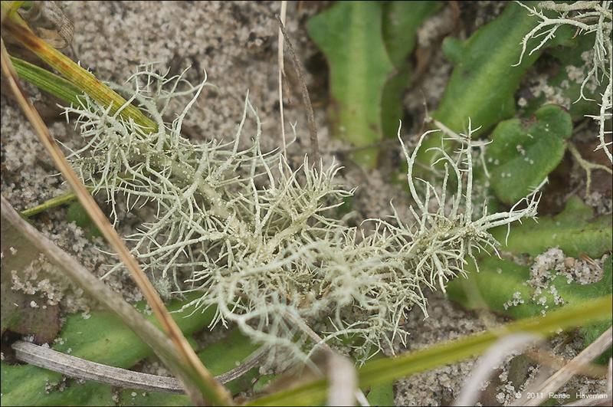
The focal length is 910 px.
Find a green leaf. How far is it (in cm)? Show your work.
Pixel: (526, 152)
Opposite edges: (494, 192), (562, 109)
Apparent span = sqrt((562 - 494)^2 + (192 - 109)^2) = 107 px
Physical span: about 1.6 cm
Distance = focal length * physical span / apparent span = 910 * 1.6 / 107 = 13.6 cm
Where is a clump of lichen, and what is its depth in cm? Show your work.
Pixel: (277, 228)
Opposite edges: (70, 159), (461, 274)
Apparent span = sqrt((461 - 70)^2 + (274 - 159)^2) = 408 px
Physical span: about 5.4 cm
Distance = focal length * physical span / apparent span = 910 * 5.4 / 408 = 12.0 cm
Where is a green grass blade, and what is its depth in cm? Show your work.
Pixel: (47, 81)
Opposite edges: (11, 60), (80, 103)
Apparent span = sqrt((80 - 11)^2 + (103 - 60)^2) = 81 px
Physical span: about 1.1 cm
Distance = focal length * physical span / apparent span = 910 * 1.1 / 81 = 12.4 cm
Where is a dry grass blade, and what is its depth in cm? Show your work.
Pixel: (115, 372)
Opposite edges: (16, 356), (260, 363)
Apparent span = sqrt((260 - 16)^2 + (363 - 356)^2) = 244 px
Physical span: about 3.2 cm
Distance = focal length * physical span / apparent span = 910 * 3.2 / 244 = 11.9 cm
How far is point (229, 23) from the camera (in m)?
0.14
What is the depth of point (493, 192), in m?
0.13
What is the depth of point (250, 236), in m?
0.12
